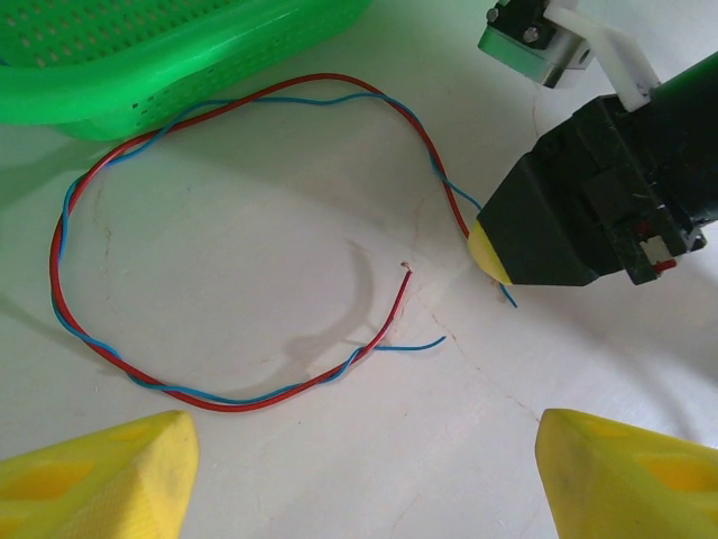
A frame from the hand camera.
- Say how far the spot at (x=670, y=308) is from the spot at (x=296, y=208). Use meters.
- 0.266 m.
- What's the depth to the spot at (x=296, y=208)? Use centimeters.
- 24.0 cm.
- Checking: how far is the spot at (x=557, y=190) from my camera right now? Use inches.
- 7.1 in.
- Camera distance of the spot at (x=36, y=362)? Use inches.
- 7.6 in.
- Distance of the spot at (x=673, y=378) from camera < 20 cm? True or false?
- False.
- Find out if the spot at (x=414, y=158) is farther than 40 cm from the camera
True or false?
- False.
